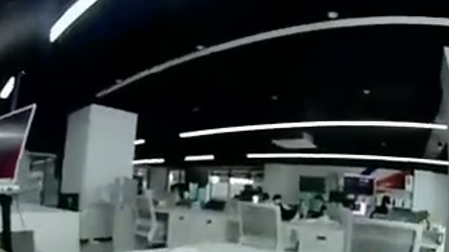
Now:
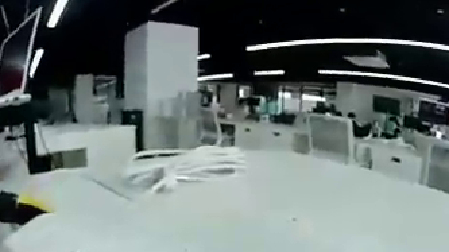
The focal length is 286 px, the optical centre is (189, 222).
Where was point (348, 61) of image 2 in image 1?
[276, 144]
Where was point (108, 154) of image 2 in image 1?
[54, 238]
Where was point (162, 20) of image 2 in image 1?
[105, 105]
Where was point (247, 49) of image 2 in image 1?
[180, 135]
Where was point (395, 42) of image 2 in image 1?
[321, 124]
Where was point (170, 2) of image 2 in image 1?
[116, 87]
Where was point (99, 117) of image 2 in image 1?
[33, 195]
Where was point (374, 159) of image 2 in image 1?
[300, 240]
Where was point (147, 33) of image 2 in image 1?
[90, 116]
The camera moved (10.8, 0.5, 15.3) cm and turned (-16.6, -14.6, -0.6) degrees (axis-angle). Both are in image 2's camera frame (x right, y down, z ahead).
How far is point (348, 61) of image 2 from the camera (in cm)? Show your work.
In image 1: (276, 144)
Lens distortion: too large to triangulate
Depth ≈ 398.2 cm
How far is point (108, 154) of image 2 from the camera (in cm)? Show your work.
In image 1: (54, 238)
Lens distortion: too large to triangulate
Depth ≈ 205.2 cm
